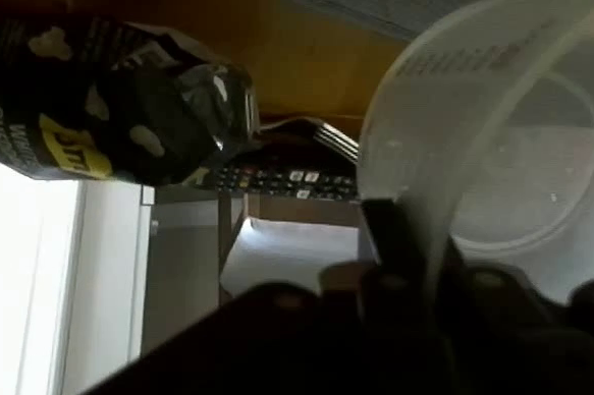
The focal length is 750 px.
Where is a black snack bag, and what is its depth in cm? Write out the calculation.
Location: (75, 97)
Edges: (60, 178), (69, 16)
Span in pixels = √((69 − 60)² + (178 − 16)²) = 162 px
True span ≈ 7.8 cm
Distance = focal length × true span ÷ span in pixels = 750 × 7.8 ÷ 162 = 36.1 cm
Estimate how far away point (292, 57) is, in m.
0.399
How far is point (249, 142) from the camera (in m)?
0.378
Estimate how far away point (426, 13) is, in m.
0.368
